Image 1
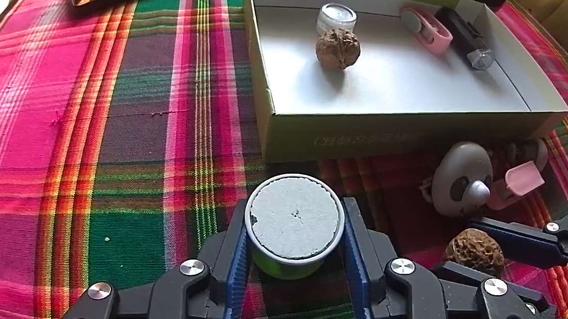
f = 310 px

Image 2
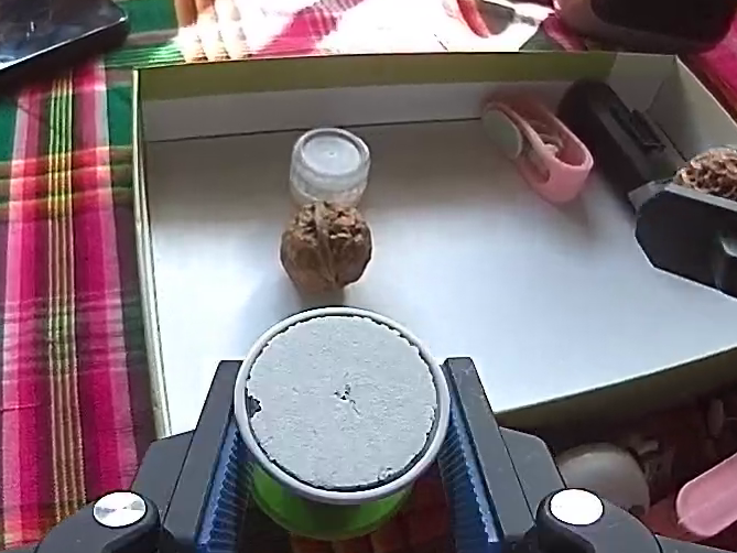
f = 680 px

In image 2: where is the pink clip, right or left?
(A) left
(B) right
(B)
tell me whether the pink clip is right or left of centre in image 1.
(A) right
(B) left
(A)
